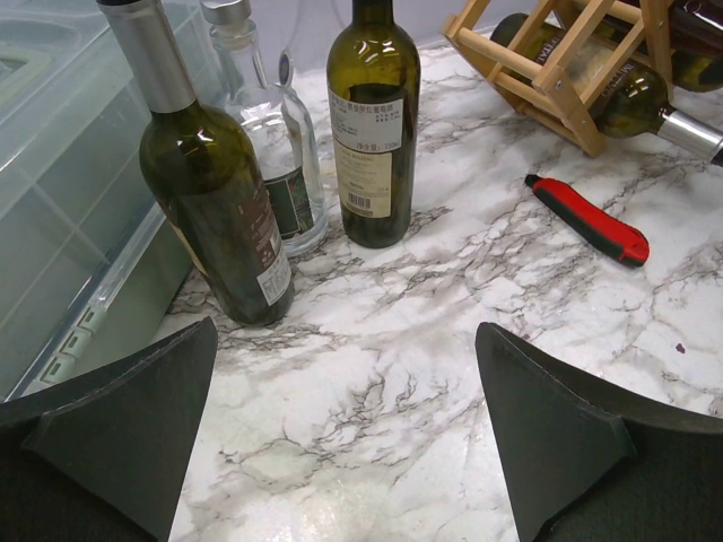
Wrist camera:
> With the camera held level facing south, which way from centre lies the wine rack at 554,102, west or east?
West.
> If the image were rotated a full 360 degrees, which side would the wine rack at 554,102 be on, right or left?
Right.
